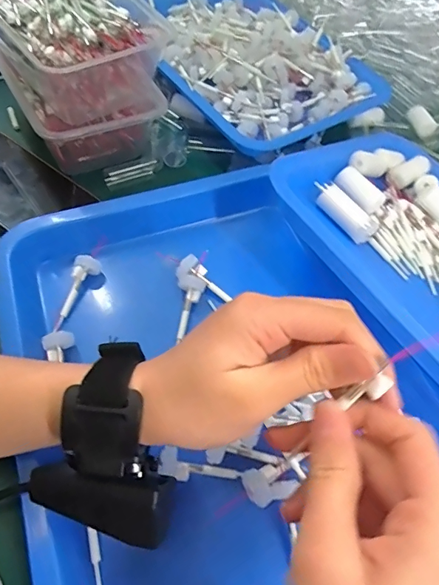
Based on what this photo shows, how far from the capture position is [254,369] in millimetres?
190

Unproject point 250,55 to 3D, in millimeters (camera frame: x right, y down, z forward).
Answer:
(34, -256, 460)

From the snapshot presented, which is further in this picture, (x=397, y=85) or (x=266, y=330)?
(x=397, y=85)

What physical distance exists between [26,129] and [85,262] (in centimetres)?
18.5

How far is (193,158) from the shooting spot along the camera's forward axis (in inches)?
16.90

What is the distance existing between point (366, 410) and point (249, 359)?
5.3 centimetres

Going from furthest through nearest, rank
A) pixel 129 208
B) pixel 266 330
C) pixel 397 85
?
pixel 397 85 → pixel 129 208 → pixel 266 330

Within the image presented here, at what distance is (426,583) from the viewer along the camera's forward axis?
0.470ft

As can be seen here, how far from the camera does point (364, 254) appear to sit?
0.35 meters

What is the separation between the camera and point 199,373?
0.624 ft

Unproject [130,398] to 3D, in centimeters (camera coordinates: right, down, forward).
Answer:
(-4.0, 4.8, 19.8)

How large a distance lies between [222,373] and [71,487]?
10.8cm

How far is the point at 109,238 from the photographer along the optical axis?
353 mm

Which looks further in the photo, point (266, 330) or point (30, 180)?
point (30, 180)

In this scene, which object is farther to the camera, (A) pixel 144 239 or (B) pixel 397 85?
(B) pixel 397 85

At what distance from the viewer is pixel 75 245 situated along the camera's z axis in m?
0.34

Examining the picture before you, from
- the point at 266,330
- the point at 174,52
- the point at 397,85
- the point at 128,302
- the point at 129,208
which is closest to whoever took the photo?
the point at 266,330

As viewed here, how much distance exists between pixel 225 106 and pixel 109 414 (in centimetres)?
34.5

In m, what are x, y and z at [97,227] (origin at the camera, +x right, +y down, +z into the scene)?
(-0.098, -0.052, 0.344)

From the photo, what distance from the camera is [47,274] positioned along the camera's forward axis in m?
0.34

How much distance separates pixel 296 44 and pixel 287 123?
99mm

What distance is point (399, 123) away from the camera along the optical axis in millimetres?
503

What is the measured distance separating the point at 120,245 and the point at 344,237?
0.18 m
